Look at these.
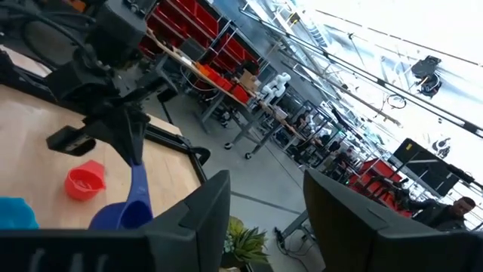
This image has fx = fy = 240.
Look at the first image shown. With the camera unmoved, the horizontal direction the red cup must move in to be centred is right.
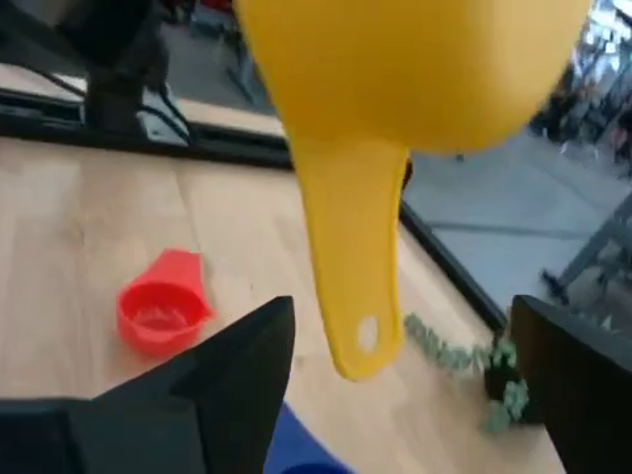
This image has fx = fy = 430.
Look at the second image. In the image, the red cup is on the left.
